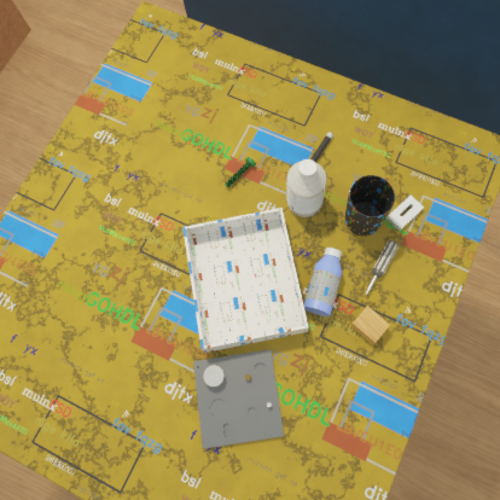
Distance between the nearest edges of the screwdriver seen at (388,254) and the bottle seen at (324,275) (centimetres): 5.0
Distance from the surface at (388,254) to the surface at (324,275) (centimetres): 13.3
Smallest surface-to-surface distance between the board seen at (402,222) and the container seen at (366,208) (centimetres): 0.9
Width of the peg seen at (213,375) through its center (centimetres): 3.5
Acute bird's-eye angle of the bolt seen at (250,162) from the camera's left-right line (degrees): 47
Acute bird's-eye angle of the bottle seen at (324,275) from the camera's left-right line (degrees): 72
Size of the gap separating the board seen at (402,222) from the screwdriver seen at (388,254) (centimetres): 2.8
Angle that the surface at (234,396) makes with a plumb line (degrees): 90
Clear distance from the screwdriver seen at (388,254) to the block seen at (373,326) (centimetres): 2.3
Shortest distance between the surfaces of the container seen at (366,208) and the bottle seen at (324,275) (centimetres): 5.1
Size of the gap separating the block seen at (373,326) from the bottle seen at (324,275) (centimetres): 4.0
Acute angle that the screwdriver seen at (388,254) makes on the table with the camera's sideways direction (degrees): 59
